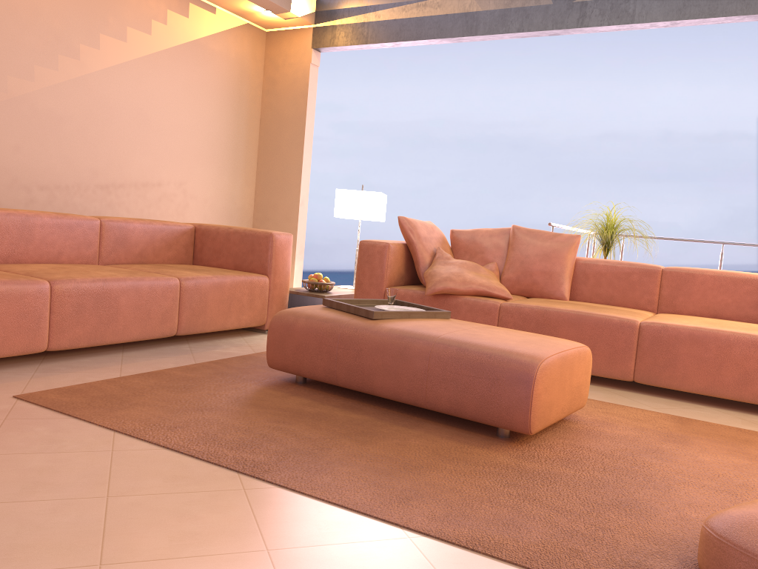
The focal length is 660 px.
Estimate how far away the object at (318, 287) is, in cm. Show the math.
Edge pixels: (301, 285), (333, 287)
Real size ~ 22.3 cm
Size in pixels = sqrt((333 - 301)**2 + (287 - 285)**2) = 32 px
Distance from the camera = focal length * real size / size in pixels = 660 * 22.3 / 32 = 459.9 cm
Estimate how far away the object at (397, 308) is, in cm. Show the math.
Edge pixels: (374, 307), (425, 309)
Real size ~ 23.5 cm
Size in pixels = sqrt((425 - 374)**2 + (309 - 307)**2) = 51 px
Distance from the camera = focal length * real size / size in pixels = 660 * 23.5 / 51 = 304.1 cm
